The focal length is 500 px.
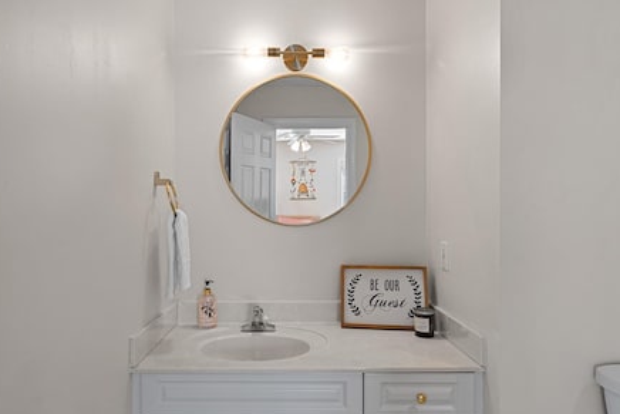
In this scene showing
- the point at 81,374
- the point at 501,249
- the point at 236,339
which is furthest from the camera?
the point at 236,339

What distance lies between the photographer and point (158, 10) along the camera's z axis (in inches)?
76.5

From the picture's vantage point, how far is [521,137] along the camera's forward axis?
1481mm

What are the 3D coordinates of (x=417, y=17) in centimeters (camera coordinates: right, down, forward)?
(47, -84, 228)

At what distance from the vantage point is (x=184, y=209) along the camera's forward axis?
223cm

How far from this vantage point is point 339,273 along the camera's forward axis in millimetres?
2258

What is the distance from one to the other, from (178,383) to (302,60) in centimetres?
143

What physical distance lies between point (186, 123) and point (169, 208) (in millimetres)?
406

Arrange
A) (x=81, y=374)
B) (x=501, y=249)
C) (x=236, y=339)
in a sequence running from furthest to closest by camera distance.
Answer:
(x=236, y=339), (x=501, y=249), (x=81, y=374)

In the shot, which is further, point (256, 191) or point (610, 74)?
point (256, 191)

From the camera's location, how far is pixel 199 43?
2231 mm

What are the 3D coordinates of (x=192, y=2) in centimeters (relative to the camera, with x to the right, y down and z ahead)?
(-52, -90, 223)

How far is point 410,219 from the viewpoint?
2278 mm

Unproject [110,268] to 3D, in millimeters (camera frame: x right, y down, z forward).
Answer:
(-566, 173, 1390)

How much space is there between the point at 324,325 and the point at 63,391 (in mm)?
1285

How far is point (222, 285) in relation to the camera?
221 cm

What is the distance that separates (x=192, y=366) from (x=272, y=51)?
4.46 feet

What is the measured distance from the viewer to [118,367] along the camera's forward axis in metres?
1.46

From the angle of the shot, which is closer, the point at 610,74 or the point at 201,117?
the point at 610,74

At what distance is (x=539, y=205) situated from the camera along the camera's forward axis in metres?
1.48

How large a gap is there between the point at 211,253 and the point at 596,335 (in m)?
1.47

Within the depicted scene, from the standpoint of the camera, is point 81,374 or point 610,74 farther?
point 610,74

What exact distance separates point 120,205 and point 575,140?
1348 mm
